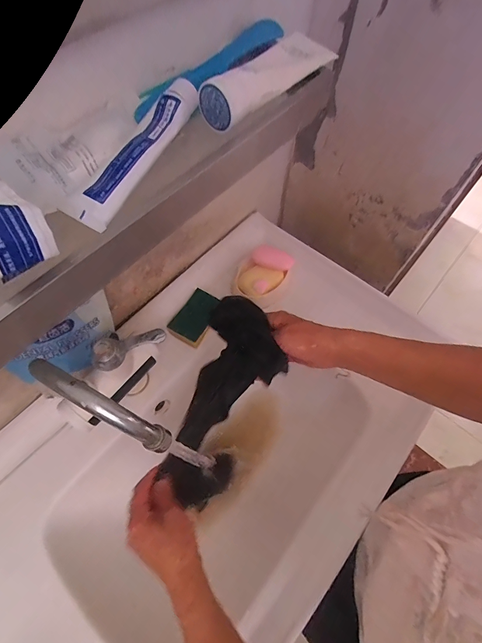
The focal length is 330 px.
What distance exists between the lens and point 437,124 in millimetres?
456

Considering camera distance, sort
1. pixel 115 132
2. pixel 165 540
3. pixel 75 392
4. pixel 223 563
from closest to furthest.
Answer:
pixel 75 392, pixel 115 132, pixel 165 540, pixel 223 563

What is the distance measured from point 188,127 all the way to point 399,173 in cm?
39.6

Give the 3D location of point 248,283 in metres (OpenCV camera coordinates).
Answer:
(0.014, -0.068, 0.596)

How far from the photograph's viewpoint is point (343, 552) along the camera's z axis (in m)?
0.61

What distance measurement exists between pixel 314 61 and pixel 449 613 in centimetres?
48.4

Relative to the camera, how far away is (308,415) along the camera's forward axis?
694 millimetres

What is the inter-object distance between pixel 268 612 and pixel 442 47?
0.85 metres

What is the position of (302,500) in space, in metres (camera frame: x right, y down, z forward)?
(0.123, 0.358, 0.657)

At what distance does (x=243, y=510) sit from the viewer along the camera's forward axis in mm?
641

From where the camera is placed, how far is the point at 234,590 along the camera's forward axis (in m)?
0.57

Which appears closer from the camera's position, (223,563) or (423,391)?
(423,391)

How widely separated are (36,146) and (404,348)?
41.1 cm

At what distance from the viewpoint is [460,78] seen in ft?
1.29

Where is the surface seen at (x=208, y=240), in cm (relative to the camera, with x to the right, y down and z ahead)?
(-6.0, -15.0, 60.5)

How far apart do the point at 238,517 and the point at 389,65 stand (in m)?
0.76

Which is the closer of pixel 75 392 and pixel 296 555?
pixel 75 392

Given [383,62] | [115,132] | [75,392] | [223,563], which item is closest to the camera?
[75,392]

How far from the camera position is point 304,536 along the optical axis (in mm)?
626

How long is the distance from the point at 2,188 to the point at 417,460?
1378 millimetres

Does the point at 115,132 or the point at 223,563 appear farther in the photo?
the point at 223,563

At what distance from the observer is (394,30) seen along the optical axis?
0.39 meters

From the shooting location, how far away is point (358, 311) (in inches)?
24.13
